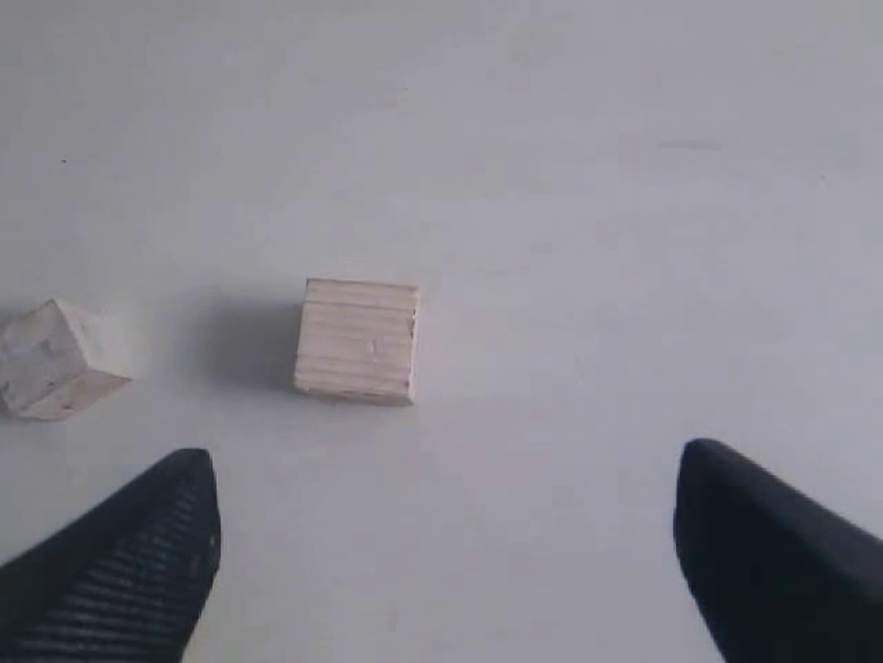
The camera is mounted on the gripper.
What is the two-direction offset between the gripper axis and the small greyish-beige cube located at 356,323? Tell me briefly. The gripper should go 35 millimeters left and 35 millimeters down.
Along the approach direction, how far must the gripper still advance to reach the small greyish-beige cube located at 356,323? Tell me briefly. That'd be 170 millimeters.
